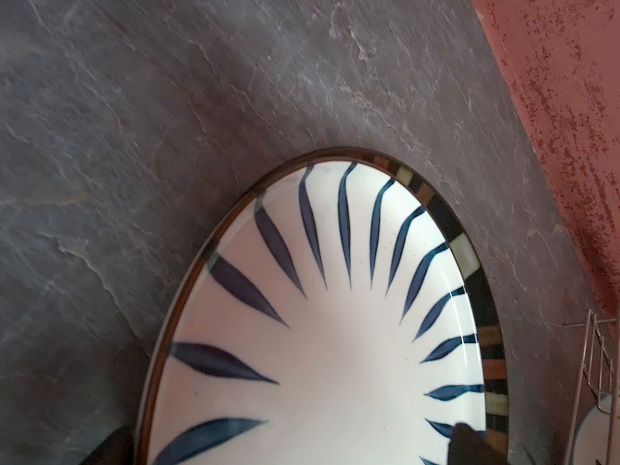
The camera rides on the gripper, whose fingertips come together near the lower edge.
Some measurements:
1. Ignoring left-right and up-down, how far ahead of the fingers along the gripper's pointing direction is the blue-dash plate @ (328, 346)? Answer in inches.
Approx. 2.3 in
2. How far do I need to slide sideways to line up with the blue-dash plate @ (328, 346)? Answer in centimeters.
Right: 1.8 cm
